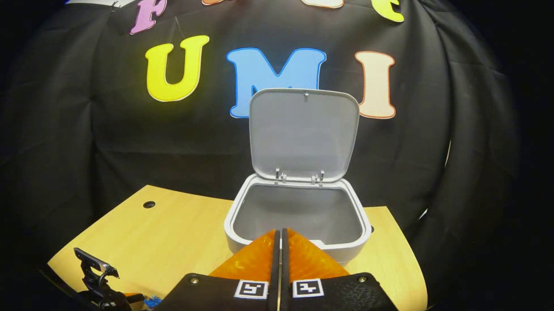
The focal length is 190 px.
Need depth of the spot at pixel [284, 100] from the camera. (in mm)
~283mm
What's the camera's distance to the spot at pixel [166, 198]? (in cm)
~61cm
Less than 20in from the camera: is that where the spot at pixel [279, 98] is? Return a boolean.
true
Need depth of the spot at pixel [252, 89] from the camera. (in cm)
~56cm
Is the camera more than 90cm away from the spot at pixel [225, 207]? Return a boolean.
false
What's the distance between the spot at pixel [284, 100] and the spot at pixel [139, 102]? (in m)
~0.66m
